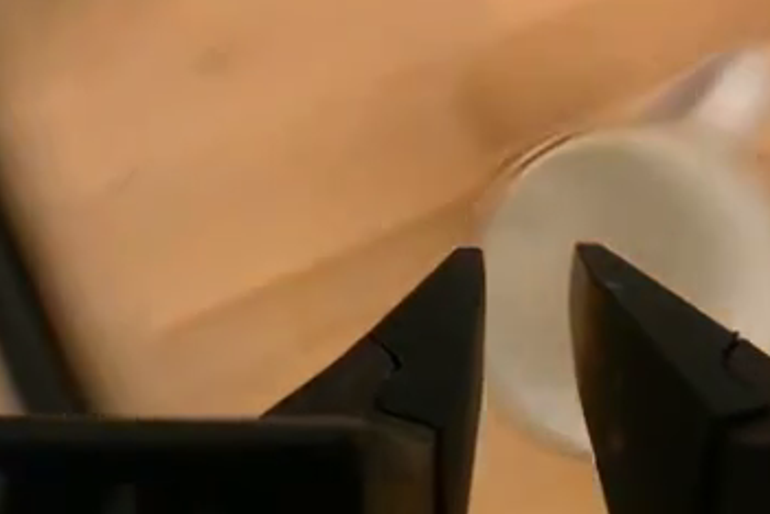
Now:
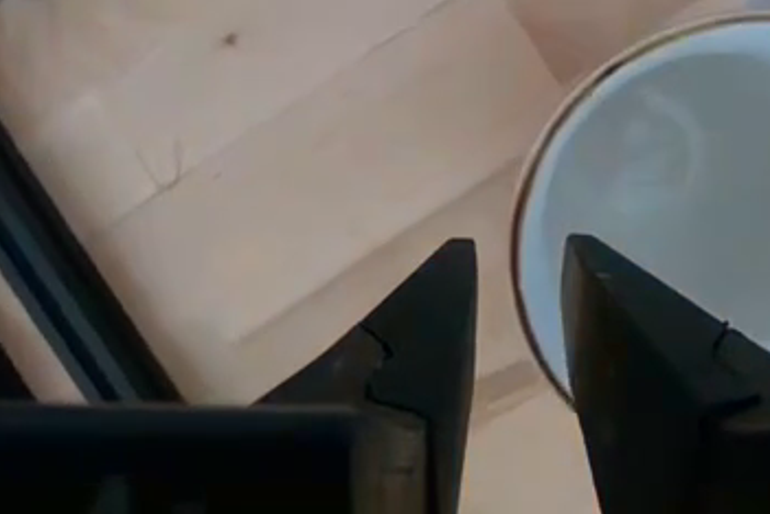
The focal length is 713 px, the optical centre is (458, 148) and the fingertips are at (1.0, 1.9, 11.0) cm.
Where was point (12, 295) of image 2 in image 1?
out of view
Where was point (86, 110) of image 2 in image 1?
[58, 100]
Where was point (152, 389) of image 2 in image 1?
[61, 368]
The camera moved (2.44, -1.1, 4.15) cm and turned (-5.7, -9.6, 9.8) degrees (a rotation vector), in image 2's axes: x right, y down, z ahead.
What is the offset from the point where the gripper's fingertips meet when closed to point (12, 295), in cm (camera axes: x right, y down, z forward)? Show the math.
Same point in image 1: out of view, so can't triangulate
Estimated depth ≈ 27.2 cm
Right of the camera ≈ -17.2 cm
Down from the camera ≈ 5.7 cm
From the fingertips = (right, down, depth) − fingertips = (-17.2, 5.7, 27.2) − (1.0, 1.9, 11.0) = (-18.2, 3.8, 16.2) cm
Would the fingertips close on that exact spot? no
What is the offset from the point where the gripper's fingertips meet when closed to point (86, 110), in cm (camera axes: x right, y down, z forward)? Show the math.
Same point in image 1: (58, 100)
Lens distortion: small
With the camera's turn undone = (58, 100) rotated by (5.7, 9.6, -9.8) degrees = (192, 89)
Shift in x = 192 − 86 = 106 px
Pixels from centre = 192 − 458 = -266 px
Depth = (focal length × move right − pixels from centre × move ahead) / shift = (713 × 2.44 − (-266) × 4.15) / 106 = (1739.72 − (-1103.9)) / 106 = 2843.62 / 106 = 26.8 cm
Right of the camera = (x − centre x) × depth / focal length = (86 − 458) × 26.8 / 713 = -14.0 cm
Down from the camera = (y − centre y) × depth / focal length = (110 − 148) × 26.8 / 713 = -1.4 cm
From the fingertips = (right, down, depth) − fingertips = (-14.0, -1.4, 26.8) − (1.0, 1.9, 11.0) = (-15.0, -3.3, 15.8) cm
Would the fingertips close on that exact spot? no
